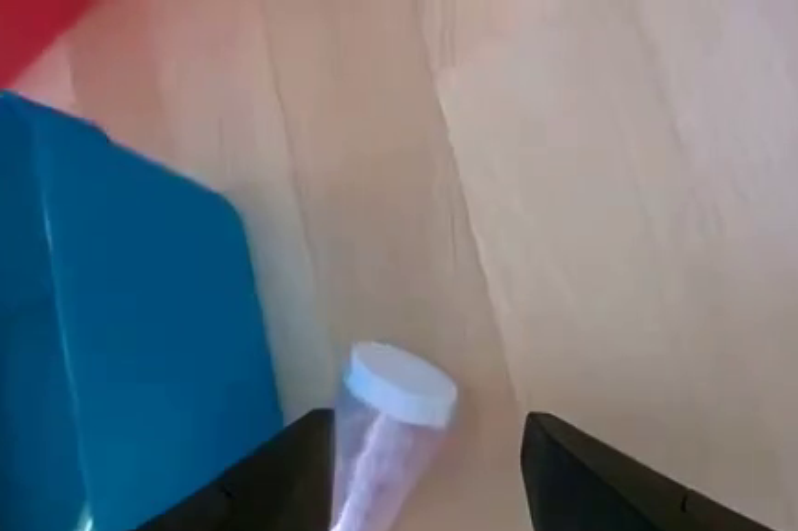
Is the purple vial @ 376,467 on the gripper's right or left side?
left

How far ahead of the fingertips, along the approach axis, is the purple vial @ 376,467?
around 1.7cm

